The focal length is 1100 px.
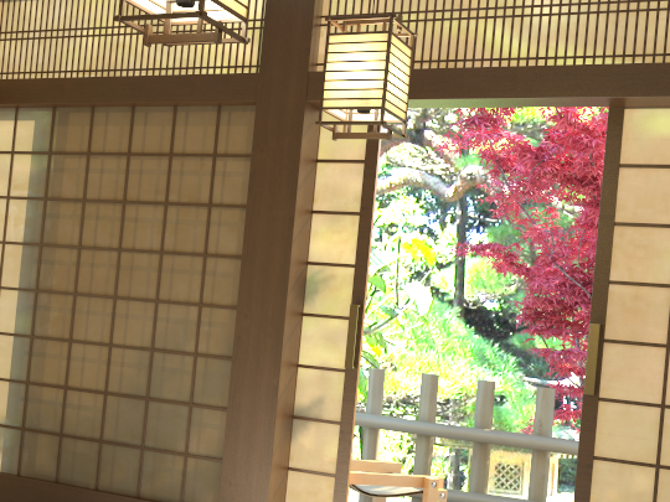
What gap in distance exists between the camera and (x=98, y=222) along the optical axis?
5713 mm

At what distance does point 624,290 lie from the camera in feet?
15.7

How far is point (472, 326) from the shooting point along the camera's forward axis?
11.1 m

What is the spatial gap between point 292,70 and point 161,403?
5.79ft

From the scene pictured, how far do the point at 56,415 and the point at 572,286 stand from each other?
3847 mm

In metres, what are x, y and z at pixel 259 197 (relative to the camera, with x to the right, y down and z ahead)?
(-0.36, -0.25, 5.26)

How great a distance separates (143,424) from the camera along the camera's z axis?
5.49m

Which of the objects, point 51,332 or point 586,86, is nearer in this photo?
point 586,86

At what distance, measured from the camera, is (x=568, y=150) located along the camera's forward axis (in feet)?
23.5

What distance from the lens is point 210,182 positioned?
5481 millimetres

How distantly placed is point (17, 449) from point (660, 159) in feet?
11.6

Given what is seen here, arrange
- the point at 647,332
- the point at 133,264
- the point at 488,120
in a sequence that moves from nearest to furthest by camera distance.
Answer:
the point at 647,332 < the point at 133,264 < the point at 488,120

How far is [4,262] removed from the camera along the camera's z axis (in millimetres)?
5926

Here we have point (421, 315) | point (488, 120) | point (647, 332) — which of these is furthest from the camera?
point (421, 315)

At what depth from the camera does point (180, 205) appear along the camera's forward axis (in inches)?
218

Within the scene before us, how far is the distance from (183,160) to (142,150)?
26 cm

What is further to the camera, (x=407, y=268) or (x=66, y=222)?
(x=407, y=268)

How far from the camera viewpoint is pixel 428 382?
7.73 metres

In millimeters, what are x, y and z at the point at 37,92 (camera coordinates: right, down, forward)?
(-1595, -855, 5839)

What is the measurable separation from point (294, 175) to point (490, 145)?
3631 millimetres

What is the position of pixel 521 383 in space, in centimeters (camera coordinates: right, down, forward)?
(182, 131, 1096)

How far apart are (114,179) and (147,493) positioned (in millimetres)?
1637

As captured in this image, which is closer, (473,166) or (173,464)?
(173,464)
